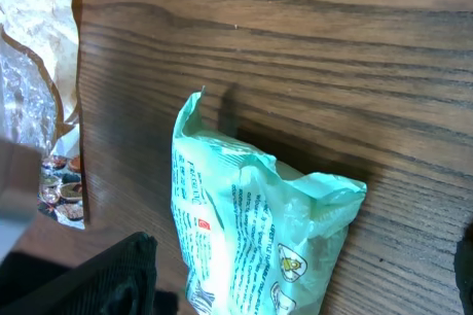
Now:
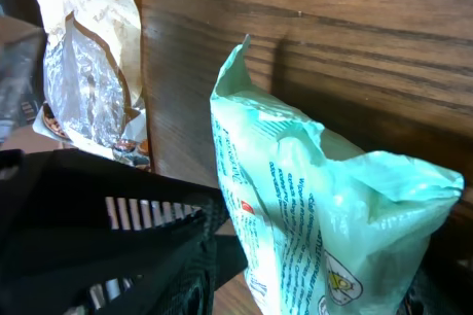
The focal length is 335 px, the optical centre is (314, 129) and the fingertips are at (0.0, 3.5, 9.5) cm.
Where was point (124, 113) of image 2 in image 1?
[56, 128]
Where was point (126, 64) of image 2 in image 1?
[61, 78]
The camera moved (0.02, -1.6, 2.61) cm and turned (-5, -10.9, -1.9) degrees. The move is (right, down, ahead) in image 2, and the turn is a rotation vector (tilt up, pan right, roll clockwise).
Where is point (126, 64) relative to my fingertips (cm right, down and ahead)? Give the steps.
Match in image 1: (61, 78)
Lens distortion: small
Without the rotation = (61, 78) rotated by (5, 10.9, 1.9) degrees = (148, 48)
Disparity in x = 148 - 126 = 22 px
Pixels from centre = 148 - 314 = -166 px
Depth = (focal length · move right - pixels from centre · move ahead) / disparity = (335 · 0.02 - (-166) · 2.61) / 22 = (6.7 - (-433.26)) / 22 = 439.96 / 22 = 20.0 cm
Right of the camera = (x - centre x) · depth / focal length = (126 - 314) · 20.0 / 335 = -11.2 cm
Down from the camera = (y - centre y) · depth / focal length = (64 - 129) · 20.0 / 335 = -3.9 cm
Offset = (right, down, depth) - fingertips = (-11.2, -3.9, 20.0) - (0.0, 3.5, 9.5) = (-11.2, -7.4, 10.5) cm
Between the fingers? no
